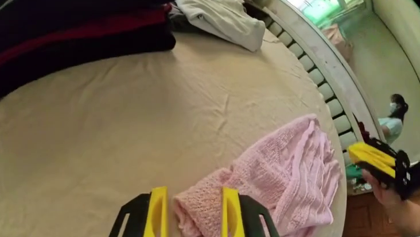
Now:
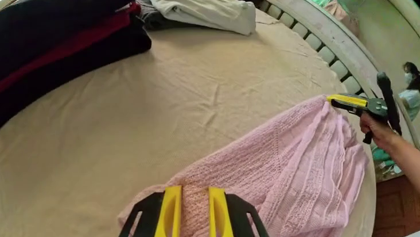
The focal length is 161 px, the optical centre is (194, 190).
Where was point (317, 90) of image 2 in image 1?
[304, 109]
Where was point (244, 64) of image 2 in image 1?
[249, 79]
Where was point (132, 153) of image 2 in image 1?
[155, 144]
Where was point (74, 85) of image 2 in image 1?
[96, 67]
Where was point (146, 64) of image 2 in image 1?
[168, 63]
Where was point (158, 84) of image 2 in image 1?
[179, 84]
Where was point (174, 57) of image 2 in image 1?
[192, 62]
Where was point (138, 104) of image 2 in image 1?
[161, 100]
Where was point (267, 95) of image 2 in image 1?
[266, 110]
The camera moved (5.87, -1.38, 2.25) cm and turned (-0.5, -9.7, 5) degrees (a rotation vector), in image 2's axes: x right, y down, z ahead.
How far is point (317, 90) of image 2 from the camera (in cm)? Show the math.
Same point in image 1: (304, 109)
Lens distortion: too large to triangulate
Depth ≈ 38.5 cm
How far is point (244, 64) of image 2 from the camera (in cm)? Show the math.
Same point in image 1: (249, 79)
Lens distortion: too large to triangulate
Depth ≈ 30.4 cm
